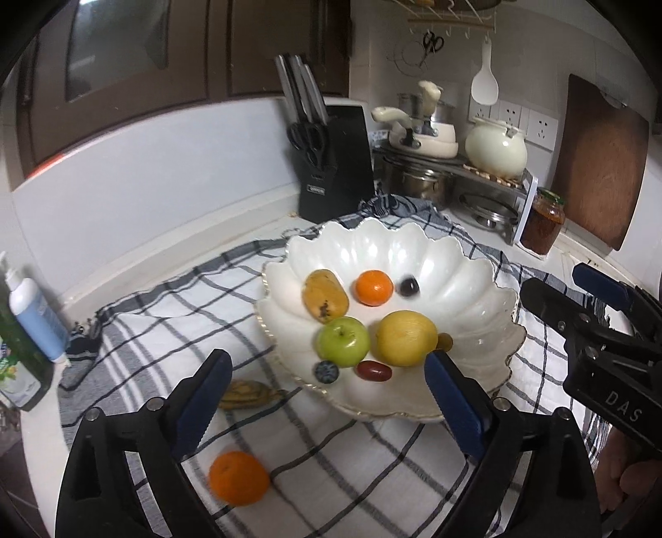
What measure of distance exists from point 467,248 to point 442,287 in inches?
5.93

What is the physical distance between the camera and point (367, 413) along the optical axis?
14.7cm

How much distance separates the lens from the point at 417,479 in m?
0.158

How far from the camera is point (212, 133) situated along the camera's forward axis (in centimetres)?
33.2

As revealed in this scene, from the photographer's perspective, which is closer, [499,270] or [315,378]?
[315,378]

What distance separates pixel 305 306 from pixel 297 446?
0.154 metres

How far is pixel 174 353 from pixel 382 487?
0.259 m

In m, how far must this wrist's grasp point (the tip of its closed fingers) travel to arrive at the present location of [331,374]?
0.091

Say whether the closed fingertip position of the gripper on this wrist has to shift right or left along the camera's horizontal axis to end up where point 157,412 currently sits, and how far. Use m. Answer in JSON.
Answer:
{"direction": "left", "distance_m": 0.054}

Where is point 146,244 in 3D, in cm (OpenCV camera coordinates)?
(-29.4, -5.9, 33.3)

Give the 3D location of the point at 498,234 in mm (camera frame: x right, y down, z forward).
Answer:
(414, -115, 509)

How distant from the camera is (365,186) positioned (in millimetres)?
507

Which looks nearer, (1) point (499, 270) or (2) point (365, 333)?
(2) point (365, 333)

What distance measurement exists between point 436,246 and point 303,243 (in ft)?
0.612

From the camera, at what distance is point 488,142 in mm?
409

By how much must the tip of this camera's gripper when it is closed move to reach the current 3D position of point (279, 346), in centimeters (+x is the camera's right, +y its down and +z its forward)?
(-4.0, 2.0, 7.6)

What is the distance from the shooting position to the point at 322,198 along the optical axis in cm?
45.8

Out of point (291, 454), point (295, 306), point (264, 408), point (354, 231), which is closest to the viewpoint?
point (291, 454)

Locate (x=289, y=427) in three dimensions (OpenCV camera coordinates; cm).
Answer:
(-3.5, 13.1, 19.9)

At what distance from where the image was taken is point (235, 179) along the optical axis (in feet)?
1.347

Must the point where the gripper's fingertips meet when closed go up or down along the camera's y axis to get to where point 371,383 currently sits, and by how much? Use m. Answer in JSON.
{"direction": "down", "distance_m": 0.062}

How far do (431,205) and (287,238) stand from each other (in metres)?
0.336

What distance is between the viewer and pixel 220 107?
0.315 metres

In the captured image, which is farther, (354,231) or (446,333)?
(354,231)

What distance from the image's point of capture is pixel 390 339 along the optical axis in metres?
0.221

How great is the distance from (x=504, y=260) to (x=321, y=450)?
1.375 ft

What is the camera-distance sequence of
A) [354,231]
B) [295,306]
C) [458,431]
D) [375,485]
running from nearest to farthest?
[458,431]
[375,485]
[295,306]
[354,231]
